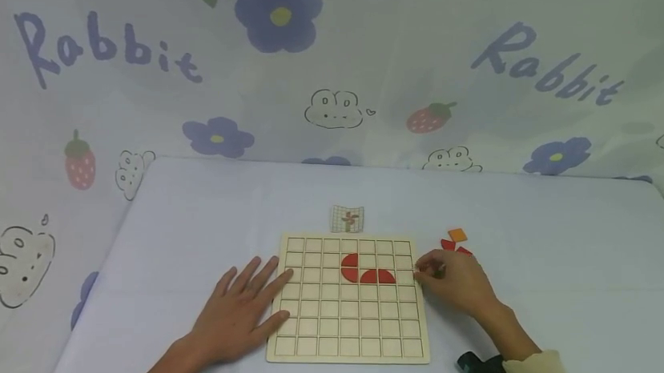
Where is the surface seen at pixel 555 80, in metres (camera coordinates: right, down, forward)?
(0.322, -0.169, 0.535)

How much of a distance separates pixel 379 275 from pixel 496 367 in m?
0.206

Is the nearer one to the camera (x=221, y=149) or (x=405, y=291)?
(x=405, y=291)

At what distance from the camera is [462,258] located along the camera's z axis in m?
0.509

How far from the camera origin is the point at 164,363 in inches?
16.44

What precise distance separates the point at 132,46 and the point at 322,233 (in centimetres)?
39.9

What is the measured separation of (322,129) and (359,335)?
37.2cm

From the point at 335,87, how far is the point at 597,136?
0.472 metres

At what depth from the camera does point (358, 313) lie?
52.2cm

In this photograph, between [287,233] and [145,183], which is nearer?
[287,233]

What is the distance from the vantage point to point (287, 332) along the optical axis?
0.498 m

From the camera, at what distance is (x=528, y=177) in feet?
2.399

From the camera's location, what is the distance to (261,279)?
546mm

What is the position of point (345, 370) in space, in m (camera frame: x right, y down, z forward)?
(0.018, 0.271, 0.472)

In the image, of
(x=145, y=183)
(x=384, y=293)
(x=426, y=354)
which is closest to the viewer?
(x=426, y=354)

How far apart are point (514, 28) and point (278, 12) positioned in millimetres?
293

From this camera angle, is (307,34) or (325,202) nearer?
(307,34)

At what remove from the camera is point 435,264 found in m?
0.562

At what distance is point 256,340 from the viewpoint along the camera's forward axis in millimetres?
481

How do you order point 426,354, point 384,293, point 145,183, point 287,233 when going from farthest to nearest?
1. point 145,183
2. point 287,233
3. point 384,293
4. point 426,354

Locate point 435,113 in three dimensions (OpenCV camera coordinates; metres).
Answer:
(0.168, -0.130, 0.605)

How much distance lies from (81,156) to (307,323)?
1.280 ft

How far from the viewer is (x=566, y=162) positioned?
70.4 cm
